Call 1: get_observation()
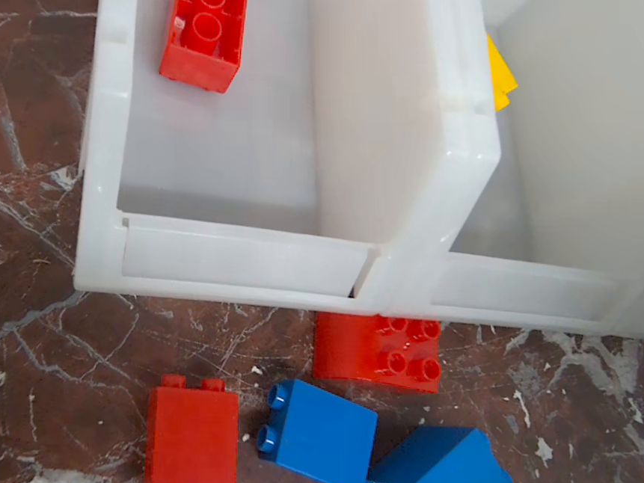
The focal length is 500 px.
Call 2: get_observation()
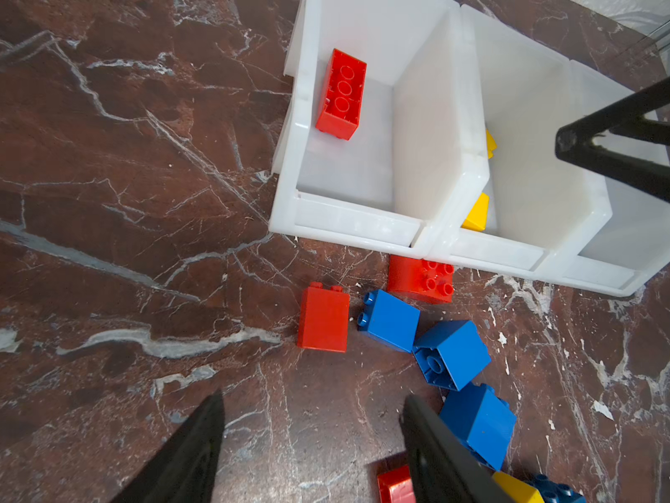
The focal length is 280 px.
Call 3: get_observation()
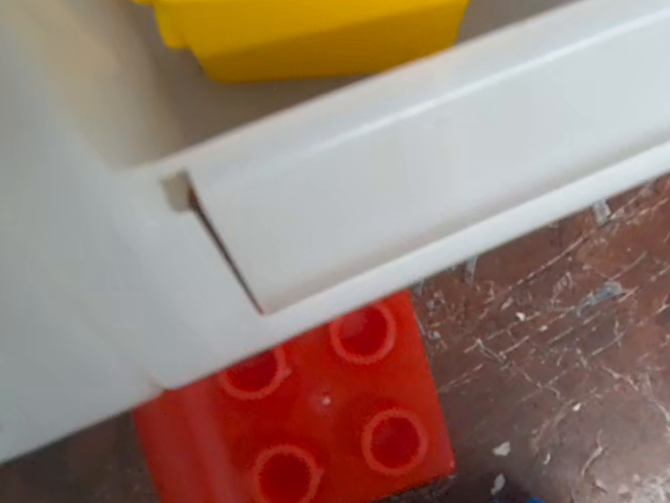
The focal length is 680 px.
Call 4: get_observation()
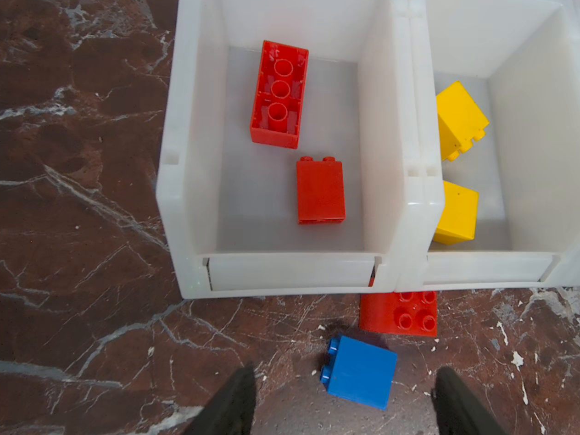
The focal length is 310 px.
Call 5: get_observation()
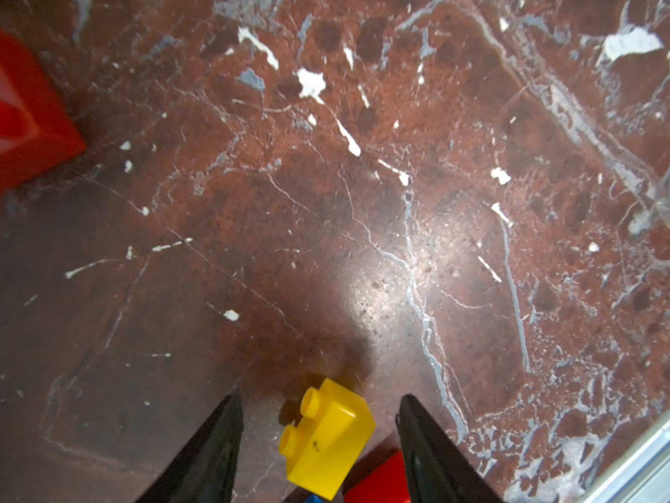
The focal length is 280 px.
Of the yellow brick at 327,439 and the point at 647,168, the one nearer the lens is the yellow brick at 327,439.
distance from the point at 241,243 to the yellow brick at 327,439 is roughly 72mm
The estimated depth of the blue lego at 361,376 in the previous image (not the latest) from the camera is 188mm.
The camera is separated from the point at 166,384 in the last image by 103mm.
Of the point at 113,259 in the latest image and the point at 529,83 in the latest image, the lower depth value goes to the point at 113,259 in the latest image.
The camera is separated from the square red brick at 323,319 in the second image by 195mm.
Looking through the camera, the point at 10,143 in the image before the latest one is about 225mm away.
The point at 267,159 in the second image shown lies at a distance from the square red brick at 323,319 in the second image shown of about 124mm.
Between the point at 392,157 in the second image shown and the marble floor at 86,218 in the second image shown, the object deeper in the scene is the point at 392,157 in the second image shown.
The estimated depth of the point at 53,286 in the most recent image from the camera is 91mm.
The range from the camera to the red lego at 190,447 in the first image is 174mm.
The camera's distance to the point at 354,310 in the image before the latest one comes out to 211mm.
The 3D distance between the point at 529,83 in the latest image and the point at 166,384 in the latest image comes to 177mm.
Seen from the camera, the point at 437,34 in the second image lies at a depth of 228mm.
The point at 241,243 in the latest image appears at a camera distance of 102mm.
